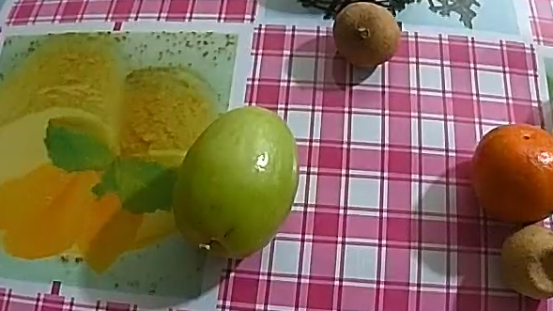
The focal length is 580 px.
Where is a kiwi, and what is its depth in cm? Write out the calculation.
Position in the image: (369, 34)
Opposite edges: (334, 34), (400, 34)
Apparent span = 400 - 334 = 66 px
True span ~ 2.5 cm
Depth = focal length * true span / apparent span = 580 * 2.5 / 66 = 22.0 cm
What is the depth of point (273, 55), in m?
0.23
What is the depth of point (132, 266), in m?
0.20
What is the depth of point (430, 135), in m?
0.21
